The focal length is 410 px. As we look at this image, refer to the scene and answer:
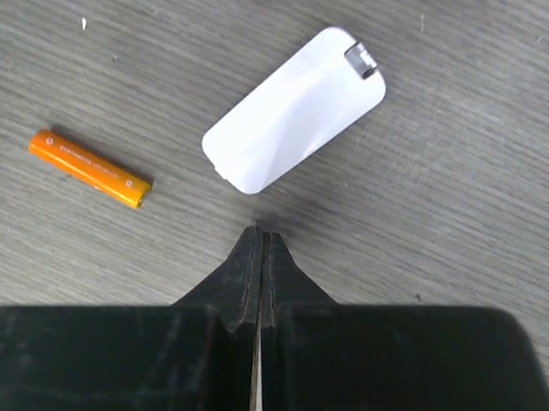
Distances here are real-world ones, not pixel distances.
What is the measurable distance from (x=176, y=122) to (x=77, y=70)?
0.037m

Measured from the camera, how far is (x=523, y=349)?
1.32 inches

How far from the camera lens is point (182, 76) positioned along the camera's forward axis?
0.129 m

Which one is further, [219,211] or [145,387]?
[219,211]

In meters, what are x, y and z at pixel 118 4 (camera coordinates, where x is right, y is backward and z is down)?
(-0.049, -0.122, -0.062)

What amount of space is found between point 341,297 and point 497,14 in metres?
0.107

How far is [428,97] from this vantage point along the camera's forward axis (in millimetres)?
122

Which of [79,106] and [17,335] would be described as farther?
[79,106]

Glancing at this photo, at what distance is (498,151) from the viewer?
12.7 centimetres

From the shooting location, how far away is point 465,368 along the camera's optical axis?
32 millimetres

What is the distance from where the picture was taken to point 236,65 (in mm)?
126

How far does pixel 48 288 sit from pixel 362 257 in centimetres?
13.5

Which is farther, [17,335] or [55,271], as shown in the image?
[55,271]

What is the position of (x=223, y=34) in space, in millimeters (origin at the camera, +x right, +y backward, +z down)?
(-16, -122, -53)

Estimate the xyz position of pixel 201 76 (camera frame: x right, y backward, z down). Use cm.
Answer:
(-2.4, -12.8, -4.1)

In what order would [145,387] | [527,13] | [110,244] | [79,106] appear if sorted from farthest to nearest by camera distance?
[110,244]
[79,106]
[527,13]
[145,387]

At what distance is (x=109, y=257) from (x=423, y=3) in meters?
0.144

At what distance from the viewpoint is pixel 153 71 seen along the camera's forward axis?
0.130 metres

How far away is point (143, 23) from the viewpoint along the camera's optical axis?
12.3 cm

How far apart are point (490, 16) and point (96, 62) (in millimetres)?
121

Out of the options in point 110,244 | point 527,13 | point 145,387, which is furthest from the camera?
point 110,244

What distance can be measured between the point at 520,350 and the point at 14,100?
162 millimetres

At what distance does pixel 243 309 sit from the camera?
0.077m
